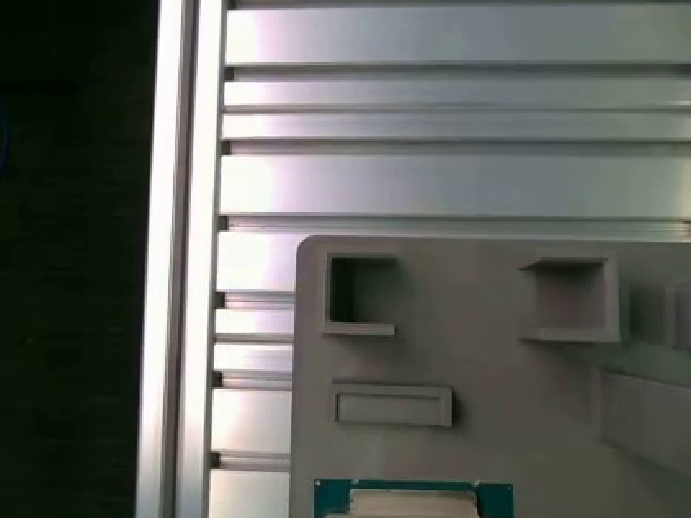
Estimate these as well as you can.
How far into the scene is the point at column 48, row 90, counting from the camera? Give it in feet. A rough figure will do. 4
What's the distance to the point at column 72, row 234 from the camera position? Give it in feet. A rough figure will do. 4
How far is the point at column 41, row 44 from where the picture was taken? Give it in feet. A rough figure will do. 4
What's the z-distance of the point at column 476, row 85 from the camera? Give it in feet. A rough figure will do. 1
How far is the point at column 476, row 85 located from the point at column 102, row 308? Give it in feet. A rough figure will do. 4
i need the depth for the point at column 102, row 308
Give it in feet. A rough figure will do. 4
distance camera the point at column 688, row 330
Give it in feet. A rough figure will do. 1
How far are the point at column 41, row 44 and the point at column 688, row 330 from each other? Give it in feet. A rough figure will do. 5
